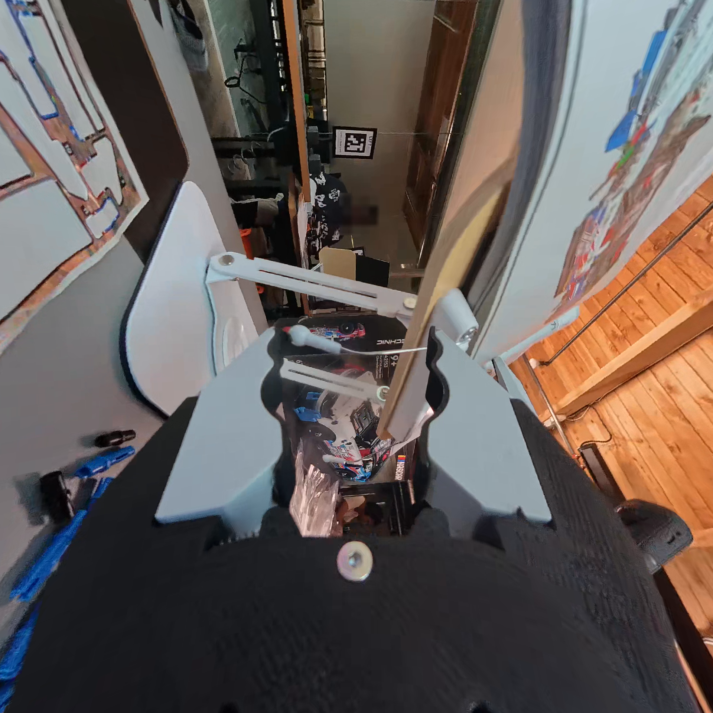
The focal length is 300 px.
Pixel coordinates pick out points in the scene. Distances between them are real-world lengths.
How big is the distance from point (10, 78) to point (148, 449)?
0.395ft

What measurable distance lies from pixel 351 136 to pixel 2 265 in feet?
8.38

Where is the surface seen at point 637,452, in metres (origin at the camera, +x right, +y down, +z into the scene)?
(2.490, 0.852, 2.655)

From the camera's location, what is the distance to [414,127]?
3.17m

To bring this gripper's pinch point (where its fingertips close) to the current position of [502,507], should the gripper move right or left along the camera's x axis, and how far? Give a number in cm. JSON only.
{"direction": "right", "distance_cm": 3.0}

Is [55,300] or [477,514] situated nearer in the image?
[477,514]

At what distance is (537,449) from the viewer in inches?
2.94

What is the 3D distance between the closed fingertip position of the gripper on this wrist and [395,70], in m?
3.75

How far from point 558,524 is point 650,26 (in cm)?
15.6

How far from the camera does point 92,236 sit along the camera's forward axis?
117 millimetres

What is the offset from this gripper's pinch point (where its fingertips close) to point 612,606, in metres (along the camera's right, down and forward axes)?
(0.041, 0.055, -0.104)

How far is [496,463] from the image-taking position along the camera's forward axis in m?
0.07

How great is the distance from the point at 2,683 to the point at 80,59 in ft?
0.68

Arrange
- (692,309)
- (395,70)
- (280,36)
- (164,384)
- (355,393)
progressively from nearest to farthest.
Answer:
(164,384) < (355,393) < (280,36) < (692,309) < (395,70)

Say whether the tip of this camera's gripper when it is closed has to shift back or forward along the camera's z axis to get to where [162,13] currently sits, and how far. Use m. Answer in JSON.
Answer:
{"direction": "forward", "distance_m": 0.037}

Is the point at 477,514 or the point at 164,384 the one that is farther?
the point at 164,384

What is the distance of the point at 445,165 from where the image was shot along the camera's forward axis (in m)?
3.51

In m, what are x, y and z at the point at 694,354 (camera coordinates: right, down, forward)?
(2.495, -0.018, 2.205)

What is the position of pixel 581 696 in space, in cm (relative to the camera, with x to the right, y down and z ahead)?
(2.8, 4.3, 3.8)

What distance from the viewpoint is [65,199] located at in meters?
0.11

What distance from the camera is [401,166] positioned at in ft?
11.40

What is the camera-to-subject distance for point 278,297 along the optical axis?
2.23 metres

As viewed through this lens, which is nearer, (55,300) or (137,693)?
(137,693)

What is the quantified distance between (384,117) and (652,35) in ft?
12.41

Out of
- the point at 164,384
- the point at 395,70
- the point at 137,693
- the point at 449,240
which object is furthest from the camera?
the point at 395,70

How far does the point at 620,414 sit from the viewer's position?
2.79 metres

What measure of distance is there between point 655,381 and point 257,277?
11.196 feet
